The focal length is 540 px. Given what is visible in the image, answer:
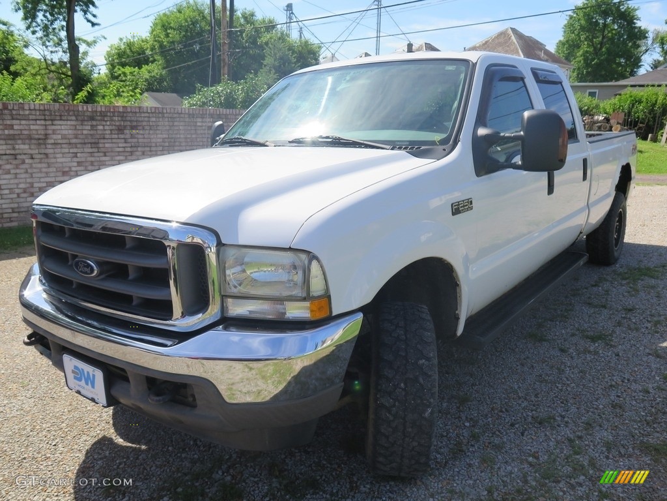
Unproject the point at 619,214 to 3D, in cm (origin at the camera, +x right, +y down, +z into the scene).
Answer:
(302, -38, 570)

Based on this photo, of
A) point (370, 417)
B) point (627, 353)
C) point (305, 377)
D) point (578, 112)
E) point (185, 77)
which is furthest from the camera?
point (185, 77)

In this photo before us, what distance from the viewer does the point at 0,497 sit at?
93.0 inches

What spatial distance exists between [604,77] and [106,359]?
6727cm

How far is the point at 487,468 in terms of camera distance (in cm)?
253

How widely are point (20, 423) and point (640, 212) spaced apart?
949 cm

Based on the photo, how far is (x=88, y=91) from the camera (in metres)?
13.6

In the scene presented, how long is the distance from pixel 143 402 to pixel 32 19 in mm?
31906

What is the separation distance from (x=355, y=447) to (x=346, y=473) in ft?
0.63

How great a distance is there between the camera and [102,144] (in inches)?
335

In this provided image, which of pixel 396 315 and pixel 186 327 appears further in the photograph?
pixel 396 315

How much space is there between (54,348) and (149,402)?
0.71 metres

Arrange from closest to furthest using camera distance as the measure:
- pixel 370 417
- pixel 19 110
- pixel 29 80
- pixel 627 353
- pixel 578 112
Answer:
1. pixel 370 417
2. pixel 627 353
3. pixel 578 112
4. pixel 19 110
5. pixel 29 80

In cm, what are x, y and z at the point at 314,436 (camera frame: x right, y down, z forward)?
(-10, 96, 279)

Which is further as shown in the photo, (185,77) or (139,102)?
(185,77)

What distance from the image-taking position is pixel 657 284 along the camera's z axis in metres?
5.23

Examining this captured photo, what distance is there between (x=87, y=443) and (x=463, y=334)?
2.04m

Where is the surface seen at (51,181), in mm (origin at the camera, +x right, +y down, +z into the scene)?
(-4203, -1025, 8023)

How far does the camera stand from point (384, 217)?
2150mm

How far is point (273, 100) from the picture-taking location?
147 inches

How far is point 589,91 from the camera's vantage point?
47.6 metres

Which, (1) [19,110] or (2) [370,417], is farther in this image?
(1) [19,110]

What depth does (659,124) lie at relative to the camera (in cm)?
2659
